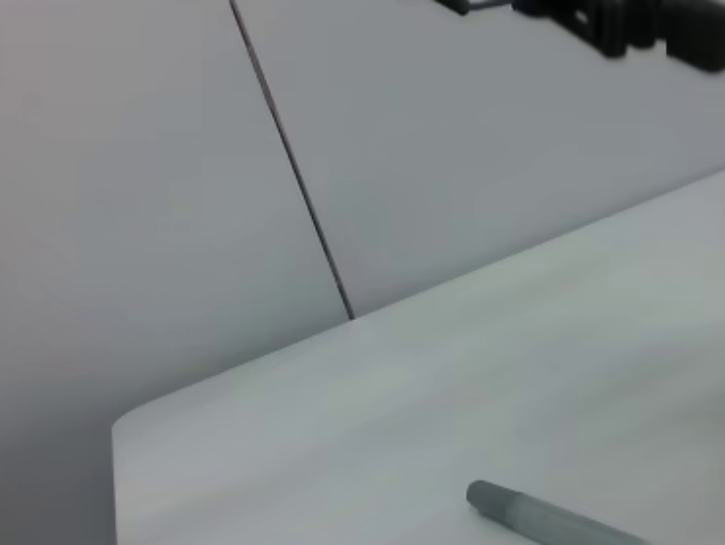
Estimate the camera's range to the glue at column 571, row 532.
[A] 64 cm
[B] 44 cm
-> [B] 44 cm
What's the straight distance from the glue at column 571, row 532 over to the spot at pixel column 290, row 134?
[A] 23 cm
[B] 49 cm
-> [B] 49 cm
What's the range from the camera to the spot at pixel column 290, row 134?
[A] 87 cm
[B] 44 cm
-> [A] 87 cm
the depth at the spot at pixel column 606, row 416?
[A] 107 cm
[B] 55 cm
[C] 206 cm
-> [B] 55 cm
The spot at pixel column 510, row 63 is how far from the camera?
[A] 89 cm
[B] 57 cm
-> [A] 89 cm
i need the depth for the spot at pixel column 692, row 538
[A] 211 cm
[B] 123 cm
[C] 42 cm
[D] 72 cm
-> [C] 42 cm
Work out how far the spot at pixel column 692, row 538 is from the spot at pixel column 606, row 416.
[A] 9 cm
[B] 13 cm
-> [B] 13 cm
